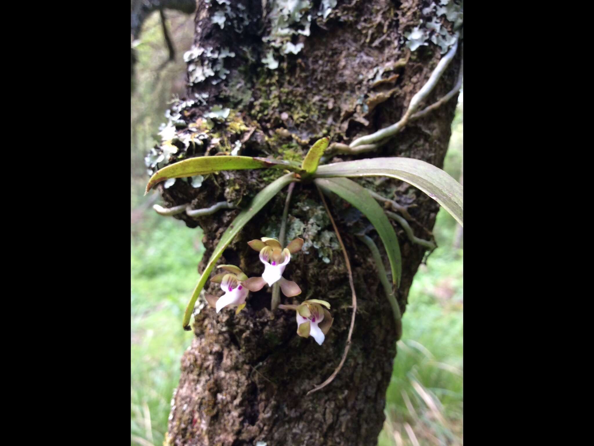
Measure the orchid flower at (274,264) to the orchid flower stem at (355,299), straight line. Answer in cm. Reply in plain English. The estimated distance from the orchid flower stem at (355,299) to the orchid flower at (274,264) is 2.7 cm.
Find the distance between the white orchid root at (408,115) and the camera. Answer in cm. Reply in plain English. As far as I can tell, the white orchid root at (408,115) is 14.7 cm from the camera.
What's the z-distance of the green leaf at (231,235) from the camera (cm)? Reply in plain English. In this image, the depth of the green leaf at (231,235) is roughly 12.5 cm.
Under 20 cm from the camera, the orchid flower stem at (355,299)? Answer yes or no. yes
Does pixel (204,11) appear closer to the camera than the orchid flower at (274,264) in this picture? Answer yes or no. no
